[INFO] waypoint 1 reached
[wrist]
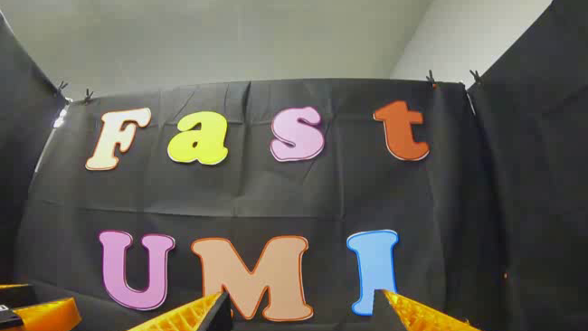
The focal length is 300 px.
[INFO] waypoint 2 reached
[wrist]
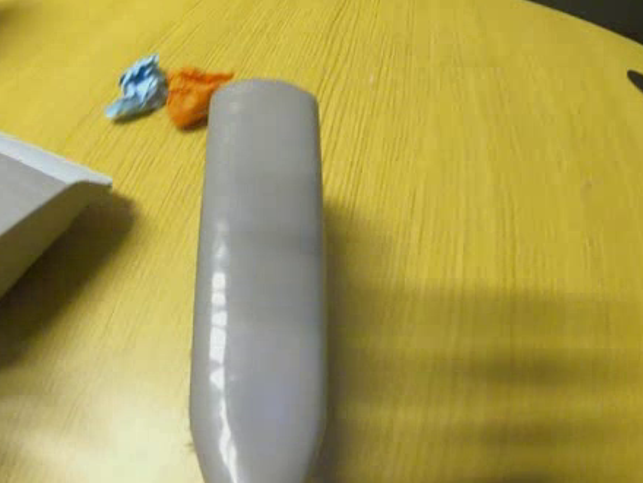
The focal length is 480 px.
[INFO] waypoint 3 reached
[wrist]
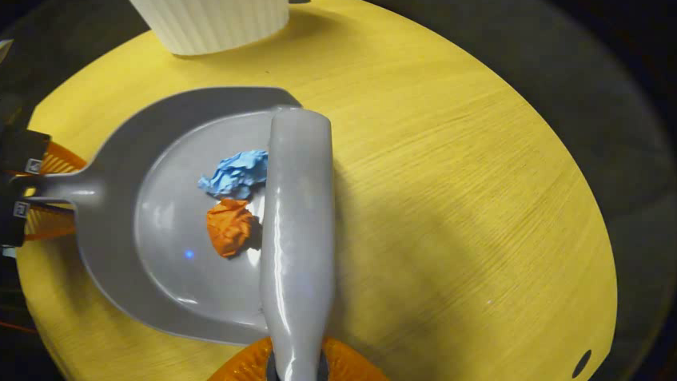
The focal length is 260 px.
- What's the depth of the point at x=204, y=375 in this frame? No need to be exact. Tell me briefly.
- Its depth is about 14 cm.
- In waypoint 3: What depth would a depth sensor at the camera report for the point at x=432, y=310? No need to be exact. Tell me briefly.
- About 17 cm.
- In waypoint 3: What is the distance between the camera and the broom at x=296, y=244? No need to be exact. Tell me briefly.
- It's about 11 cm away.
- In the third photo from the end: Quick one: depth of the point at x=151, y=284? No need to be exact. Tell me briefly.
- Estimated at 79 cm.
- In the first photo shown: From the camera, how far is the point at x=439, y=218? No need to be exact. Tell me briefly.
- It's roughly 86 cm from the lens.
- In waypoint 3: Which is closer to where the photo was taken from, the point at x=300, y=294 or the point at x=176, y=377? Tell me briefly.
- That's the point at x=300, y=294.
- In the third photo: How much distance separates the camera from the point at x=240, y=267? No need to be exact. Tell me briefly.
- About 17 cm from the camera.
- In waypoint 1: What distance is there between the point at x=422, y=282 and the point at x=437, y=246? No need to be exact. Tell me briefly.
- About 14 cm apart.
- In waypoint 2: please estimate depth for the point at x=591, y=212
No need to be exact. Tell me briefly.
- Somewhere near 22 cm.
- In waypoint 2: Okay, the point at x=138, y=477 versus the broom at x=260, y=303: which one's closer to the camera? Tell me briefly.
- The broom at x=260, y=303 is in front.
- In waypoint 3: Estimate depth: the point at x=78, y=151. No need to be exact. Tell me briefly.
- 22 cm.
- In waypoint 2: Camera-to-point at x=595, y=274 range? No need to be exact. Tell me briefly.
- Roughly 20 cm from the viewpoint.
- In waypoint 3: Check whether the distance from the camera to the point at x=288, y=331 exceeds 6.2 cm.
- Yes.
